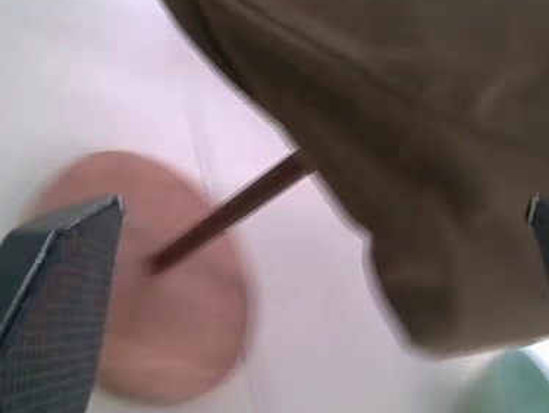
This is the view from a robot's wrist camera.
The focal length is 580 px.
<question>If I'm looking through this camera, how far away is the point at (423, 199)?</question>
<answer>5.5 in</answer>
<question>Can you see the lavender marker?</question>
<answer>no</answer>
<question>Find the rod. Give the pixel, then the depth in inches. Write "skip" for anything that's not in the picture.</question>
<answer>(225, 215), 11.1 in</answer>
